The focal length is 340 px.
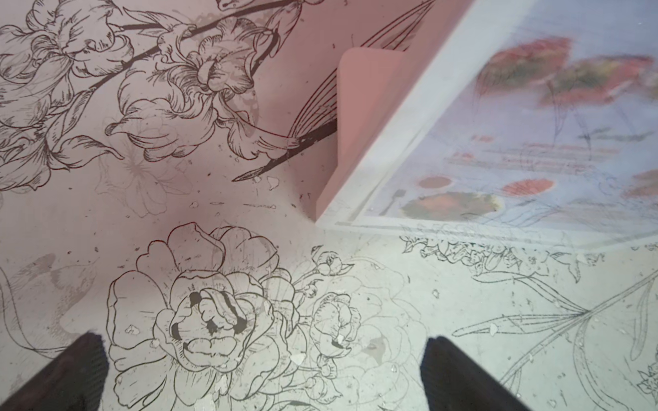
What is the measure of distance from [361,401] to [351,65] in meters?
0.179

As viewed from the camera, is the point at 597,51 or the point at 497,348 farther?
the point at 497,348

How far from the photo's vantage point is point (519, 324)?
22.6 centimetres

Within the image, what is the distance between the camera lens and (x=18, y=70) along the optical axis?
0.167 metres

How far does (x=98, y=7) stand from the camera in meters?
0.179

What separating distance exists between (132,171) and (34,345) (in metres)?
0.100

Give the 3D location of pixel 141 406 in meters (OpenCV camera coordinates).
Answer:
(-0.099, 0.099, 0.175)

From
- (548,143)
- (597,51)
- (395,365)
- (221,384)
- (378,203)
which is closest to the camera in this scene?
(597,51)

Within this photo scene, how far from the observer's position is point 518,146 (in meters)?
0.114

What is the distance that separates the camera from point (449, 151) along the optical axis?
0.116 meters

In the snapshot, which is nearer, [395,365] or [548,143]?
[548,143]

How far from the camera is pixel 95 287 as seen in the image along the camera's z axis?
17.2cm

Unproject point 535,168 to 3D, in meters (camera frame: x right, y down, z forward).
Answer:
(0.067, -0.013, 0.128)

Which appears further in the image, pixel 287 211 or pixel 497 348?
pixel 497 348

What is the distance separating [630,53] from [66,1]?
0.861 ft

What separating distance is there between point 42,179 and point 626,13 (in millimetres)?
241

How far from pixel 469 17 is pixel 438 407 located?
0.089 meters

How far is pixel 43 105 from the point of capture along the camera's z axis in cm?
16.9

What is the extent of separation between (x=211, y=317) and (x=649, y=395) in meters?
0.250

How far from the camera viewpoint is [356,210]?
0.557 ft

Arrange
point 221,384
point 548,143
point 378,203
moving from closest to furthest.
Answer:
point 548,143, point 378,203, point 221,384

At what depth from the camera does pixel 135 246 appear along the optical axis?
17.8cm

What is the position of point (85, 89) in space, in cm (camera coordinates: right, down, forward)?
(-14.7, -6.5, 17.6)
